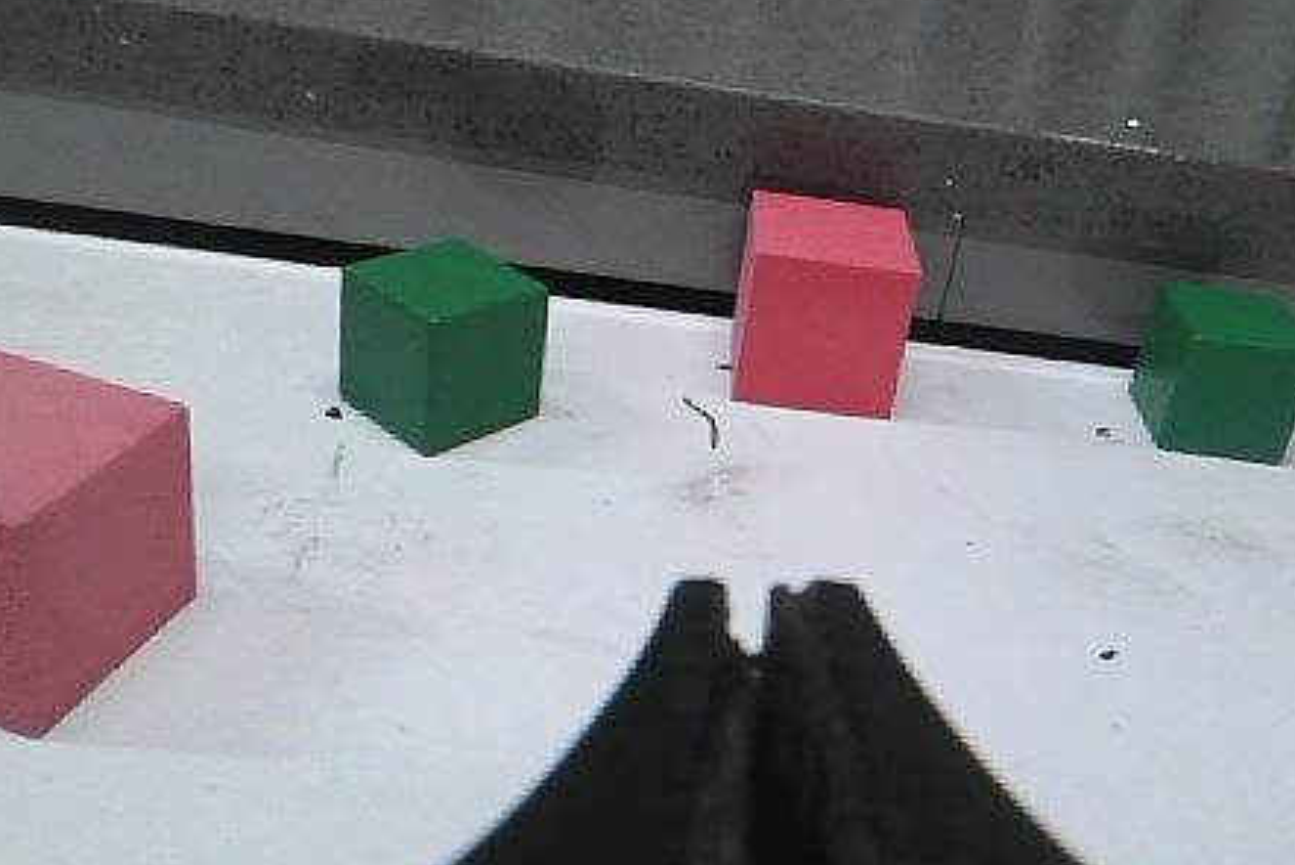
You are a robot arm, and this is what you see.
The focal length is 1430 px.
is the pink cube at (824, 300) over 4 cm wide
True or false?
true

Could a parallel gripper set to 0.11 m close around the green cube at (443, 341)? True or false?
true

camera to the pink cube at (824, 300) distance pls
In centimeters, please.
50.3 cm or so.

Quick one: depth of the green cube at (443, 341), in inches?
Around 17.4 in.

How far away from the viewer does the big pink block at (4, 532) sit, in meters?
Maybe 0.305 m.

